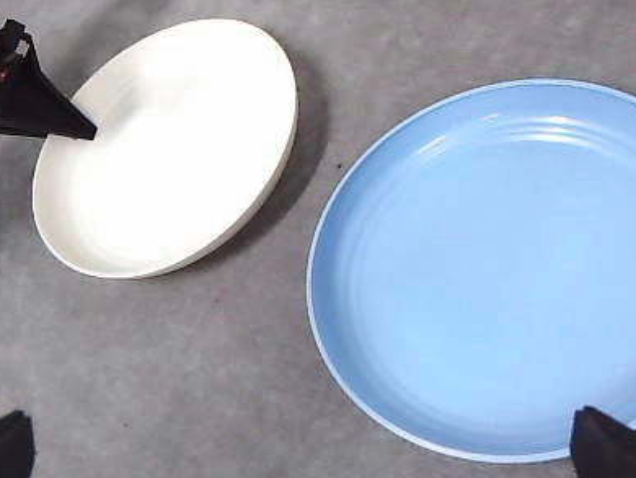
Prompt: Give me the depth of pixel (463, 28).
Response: I'd estimate 45.7 cm.

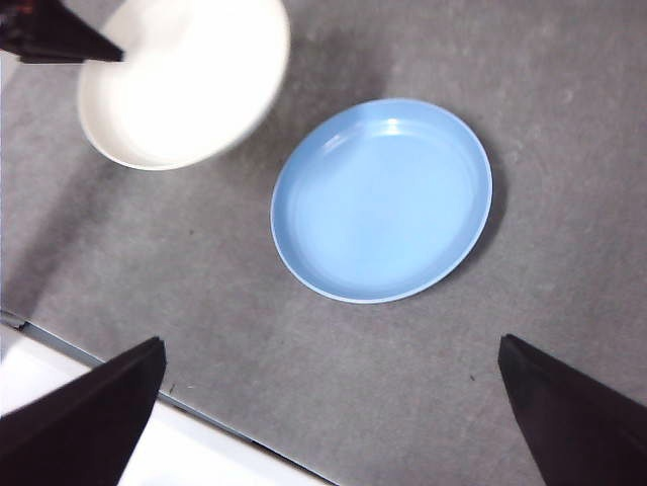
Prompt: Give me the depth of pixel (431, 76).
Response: I'd estimate 46.1 cm.

